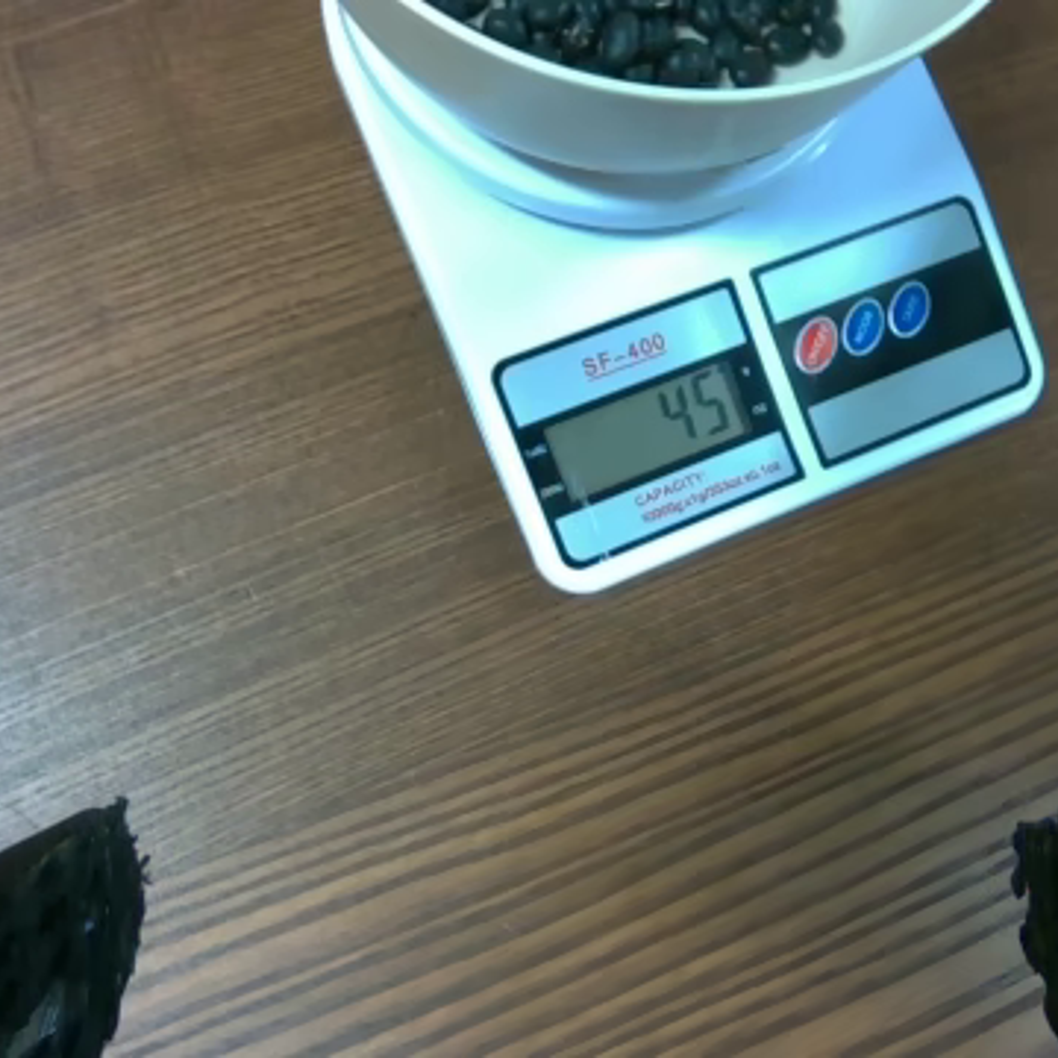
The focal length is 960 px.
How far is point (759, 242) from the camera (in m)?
0.248
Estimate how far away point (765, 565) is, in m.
0.263
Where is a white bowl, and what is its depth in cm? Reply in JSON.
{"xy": [592, 121], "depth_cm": 17.6}
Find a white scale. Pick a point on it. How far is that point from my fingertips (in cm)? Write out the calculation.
Where the fingertips would meet: pixel (594, 869), depth ~ 9.5 cm
White scale: pixel (742, 333), depth ~ 24.7 cm
Ahead = object depth - fingertip depth = 24.7 - 9.5 = 15.2 cm
Right of the fingertips ~ 3.7 cm
Down from the fingertips ~ -8.5 cm
Straight-line distance = sqrt(ahead**2 + right**2 + down**2) = sqrt(15.2**2 + 3.7**2 + (-8.5)**2) = 17.8 cm
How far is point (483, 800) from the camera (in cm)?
24.6
